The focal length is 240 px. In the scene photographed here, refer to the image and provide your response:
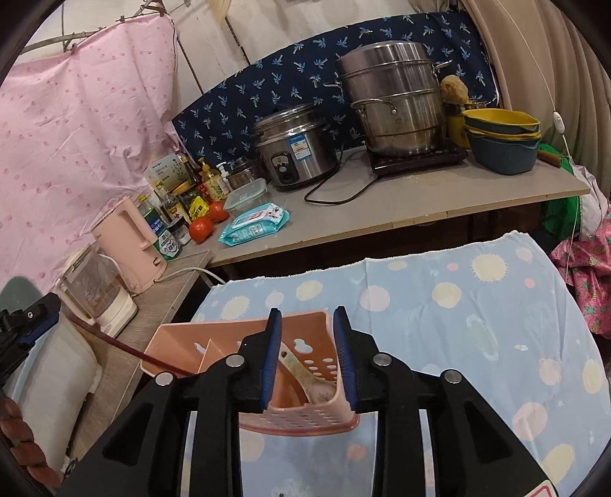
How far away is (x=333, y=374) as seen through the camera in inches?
8.80

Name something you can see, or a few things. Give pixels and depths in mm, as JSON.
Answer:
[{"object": "holder", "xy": [229, 337], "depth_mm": 203}, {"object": "chopstick", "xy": [128, 349], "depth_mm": 162}, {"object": "pale ceramic spoon", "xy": [306, 379], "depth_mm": 216}]

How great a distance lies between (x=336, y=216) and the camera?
528mm

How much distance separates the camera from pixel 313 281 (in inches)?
16.25

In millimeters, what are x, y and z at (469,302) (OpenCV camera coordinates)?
(222, 62, 264)

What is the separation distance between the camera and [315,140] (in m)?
0.676

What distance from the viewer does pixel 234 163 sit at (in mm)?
1081

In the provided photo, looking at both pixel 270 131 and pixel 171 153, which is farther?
pixel 171 153

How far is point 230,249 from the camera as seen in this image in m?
0.599

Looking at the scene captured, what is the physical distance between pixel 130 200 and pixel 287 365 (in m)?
0.565

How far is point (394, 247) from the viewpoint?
1.651 ft

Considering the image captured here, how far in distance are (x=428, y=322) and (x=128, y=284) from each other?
71.1 cm

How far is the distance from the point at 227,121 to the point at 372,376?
1128 mm

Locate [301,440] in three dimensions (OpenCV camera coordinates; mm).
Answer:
(-7, 205, 206)

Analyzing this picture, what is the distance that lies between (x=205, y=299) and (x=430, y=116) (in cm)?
71.0

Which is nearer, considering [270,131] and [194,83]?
[270,131]

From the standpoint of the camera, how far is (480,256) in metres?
0.313

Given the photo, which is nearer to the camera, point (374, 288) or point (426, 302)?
point (426, 302)
